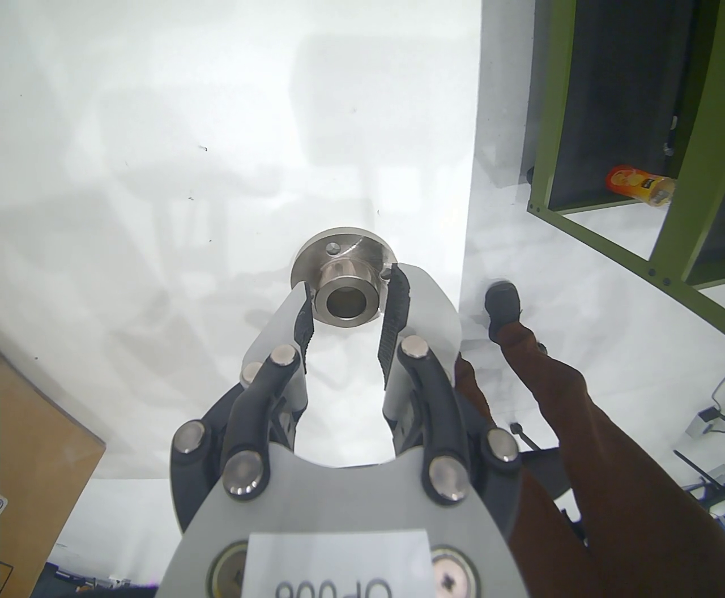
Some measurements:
estimated depth of the metal flanged bushing: 12.7 cm
camera depth of the spot at <366, 443>: 23.9 cm
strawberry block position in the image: not in view
camera-to-spot at <428, 214> distance: 12.3 cm
